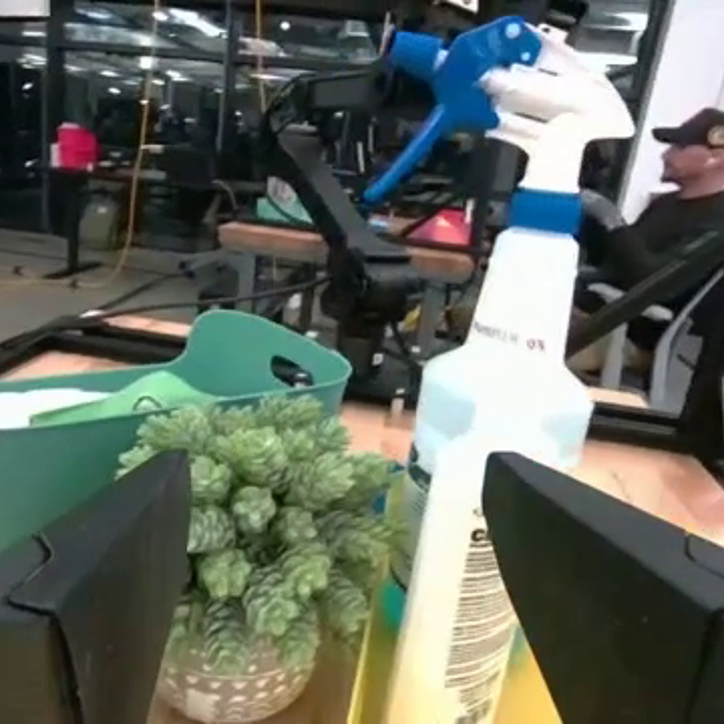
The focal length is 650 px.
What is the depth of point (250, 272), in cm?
203.1
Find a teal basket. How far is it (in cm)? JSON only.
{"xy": [5, 475], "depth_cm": 31.9}
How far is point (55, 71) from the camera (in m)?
4.75
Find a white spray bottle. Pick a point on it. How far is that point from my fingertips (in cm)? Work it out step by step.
Where the fingertips would meet: pixel (348, 482), depth ≈ 11.0 cm
White spray bottle: pixel (505, 403), depth ≈ 30.9 cm
Ahead = object depth − fingertip depth = 30.9 − 11.0 = 19.9 cm
Right of the fingertips ≈ 9.3 cm
Down from the fingertips ≈ -0.3 cm
Total distance = √(ahead² + right² + down²) = √(19.9² + 9.3² + (-0.3)²) = 22.0 cm
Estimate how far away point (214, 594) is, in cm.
25.4
